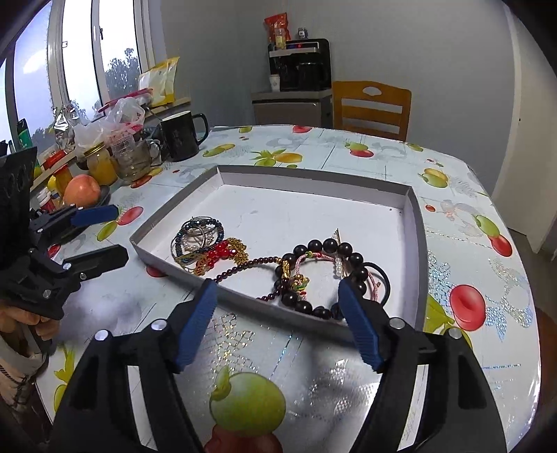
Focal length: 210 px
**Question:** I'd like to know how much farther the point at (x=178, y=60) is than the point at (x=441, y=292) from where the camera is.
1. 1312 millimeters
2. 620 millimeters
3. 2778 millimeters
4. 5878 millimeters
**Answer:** 2

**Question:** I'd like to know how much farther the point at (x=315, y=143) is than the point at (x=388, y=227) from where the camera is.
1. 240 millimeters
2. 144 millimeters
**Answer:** 1

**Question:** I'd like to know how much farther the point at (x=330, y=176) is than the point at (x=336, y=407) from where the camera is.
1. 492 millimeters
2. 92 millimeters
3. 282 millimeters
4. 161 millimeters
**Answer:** 4

